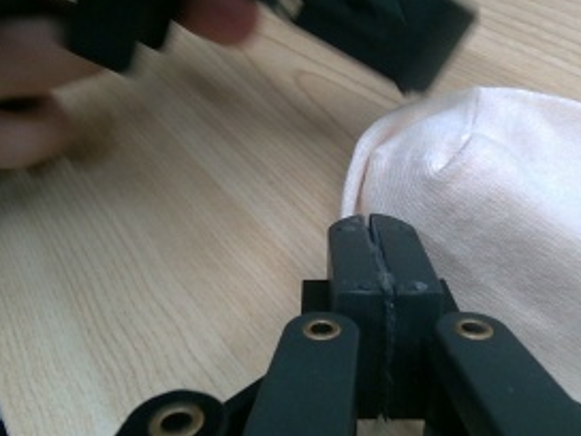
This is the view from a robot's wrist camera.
**Question:** Which lies at the greater depth: the point at [285, 191] or the point at [330, 302]?
**Answer:** The point at [285, 191]

**Question:** From the point at [330, 302], how far is the point at [285, 191]?
**Answer:** Around 0.059 meters

**Question:** Which is the more faraway one, the point at [199, 214] or the point at [308, 268]?
**Answer:** The point at [199, 214]

**Question:** In terms of distance to the camera, which is greater: the point at [99, 392] or the point at [449, 199]?
**Answer:** The point at [99, 392]

**Question:** What's the z-distance of the point at [201, 375] from the camera?
**Answer:** Around 0.112 meters

**Question:** What's the distance between the point at [201, 375] and the point at [449, 199]?
**Answer:** Around 0.070 meters

